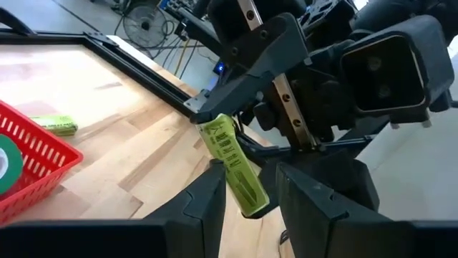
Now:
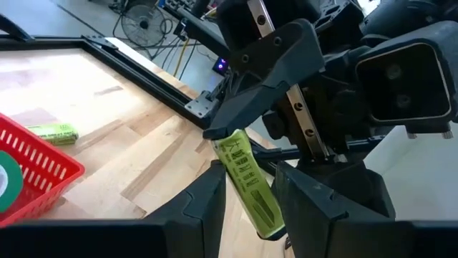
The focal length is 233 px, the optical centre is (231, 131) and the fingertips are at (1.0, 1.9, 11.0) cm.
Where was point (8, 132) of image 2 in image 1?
[9, 120]
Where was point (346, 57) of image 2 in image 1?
[331, 50]
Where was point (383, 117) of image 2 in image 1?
[367, 108]
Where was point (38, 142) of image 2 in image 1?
[38, 129]
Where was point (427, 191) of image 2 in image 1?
[413, 185]
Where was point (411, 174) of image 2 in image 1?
[399, 169]
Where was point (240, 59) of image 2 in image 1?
[230, 52]
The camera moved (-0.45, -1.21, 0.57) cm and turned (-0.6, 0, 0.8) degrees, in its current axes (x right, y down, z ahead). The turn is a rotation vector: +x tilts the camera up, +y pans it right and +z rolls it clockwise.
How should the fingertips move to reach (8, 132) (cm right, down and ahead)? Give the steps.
Match in image 1: (9, 120)
Lens distortion: small, but the shift is too small to rely on once the turn is undone
Depth ~ 23.1 cm
Right of the camera ~ -22.4 cm
Down from the camera ~ 0.2 cm
Offset = (right, down, depth) - fingertips = (-22.4, 0.2, 23.1) - (1.0, 1.9, 11.0) = (-23.4, -1.7, 12.1) cm
Is that point where the fingertips would close? no
